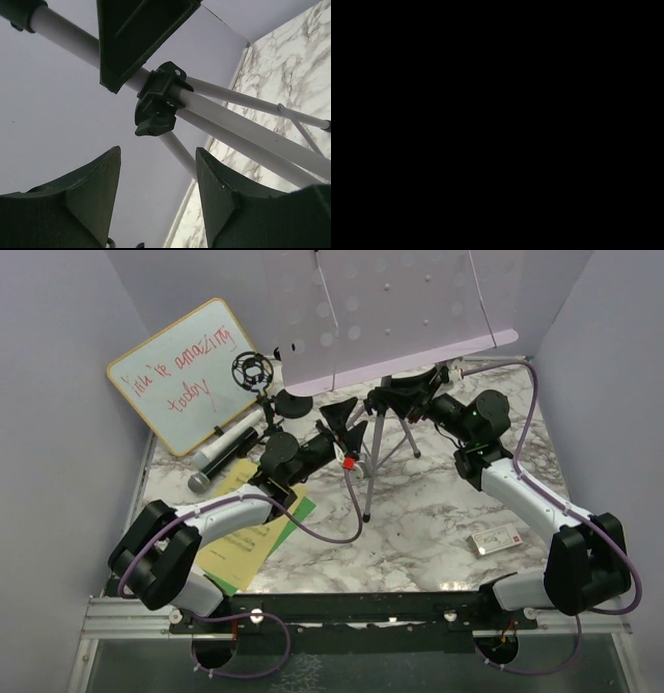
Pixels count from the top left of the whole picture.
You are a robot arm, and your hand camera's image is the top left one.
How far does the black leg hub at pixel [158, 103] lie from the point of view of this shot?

~5.9 inches

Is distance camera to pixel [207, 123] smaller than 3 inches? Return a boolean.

false

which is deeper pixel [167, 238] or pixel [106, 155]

pixel [167, 238]

